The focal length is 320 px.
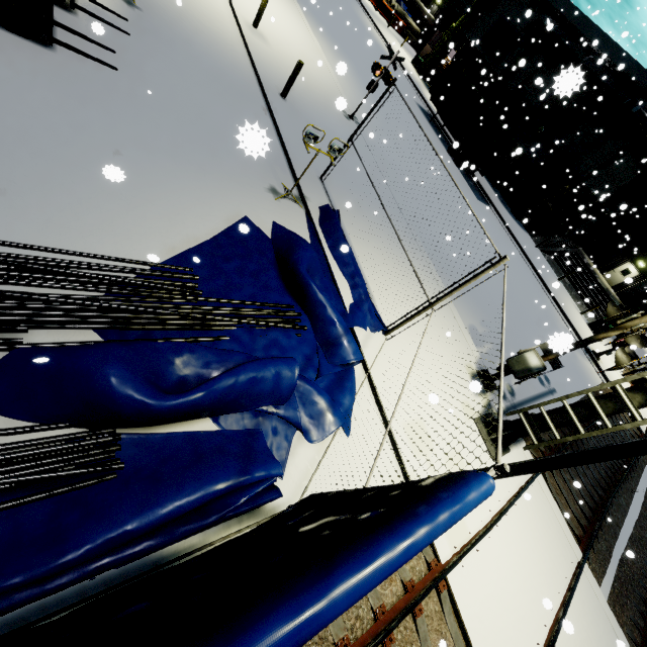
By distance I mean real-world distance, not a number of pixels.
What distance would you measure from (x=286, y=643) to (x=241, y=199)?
24.4 feet

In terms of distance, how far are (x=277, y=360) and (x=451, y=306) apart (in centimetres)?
766

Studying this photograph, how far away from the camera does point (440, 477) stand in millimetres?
2447

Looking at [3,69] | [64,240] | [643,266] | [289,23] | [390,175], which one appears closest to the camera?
[64,240]

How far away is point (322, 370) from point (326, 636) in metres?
3.62

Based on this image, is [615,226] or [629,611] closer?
[629,611]

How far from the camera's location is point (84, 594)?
9.99 feet

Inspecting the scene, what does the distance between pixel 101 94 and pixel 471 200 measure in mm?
21554

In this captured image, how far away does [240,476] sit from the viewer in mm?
3947

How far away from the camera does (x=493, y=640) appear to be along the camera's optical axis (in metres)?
5.41

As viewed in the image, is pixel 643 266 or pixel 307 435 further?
pixel 643 266

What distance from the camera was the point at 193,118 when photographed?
300 inches

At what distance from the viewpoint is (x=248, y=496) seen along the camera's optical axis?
13.4ft

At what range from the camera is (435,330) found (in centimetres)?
941

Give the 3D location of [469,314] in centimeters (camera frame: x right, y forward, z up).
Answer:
(550, 1219, 32)

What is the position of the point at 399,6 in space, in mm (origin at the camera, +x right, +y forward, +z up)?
(10462, 44344, 43443)

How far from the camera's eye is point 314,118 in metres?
11.7

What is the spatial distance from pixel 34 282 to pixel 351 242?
682 cm

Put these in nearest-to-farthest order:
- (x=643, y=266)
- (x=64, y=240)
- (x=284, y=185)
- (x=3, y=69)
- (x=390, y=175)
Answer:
(x=64, y=240)
(x=3, y=69)
(x=284, y=185)
(x=390, y=175)
(x=643, y=266)

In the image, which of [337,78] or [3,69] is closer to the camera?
[3,69]

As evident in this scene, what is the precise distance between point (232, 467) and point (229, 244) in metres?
4.10

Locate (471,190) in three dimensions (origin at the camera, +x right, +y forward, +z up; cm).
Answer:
(1076, 2350, 966)

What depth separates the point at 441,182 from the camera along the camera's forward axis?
1933cm
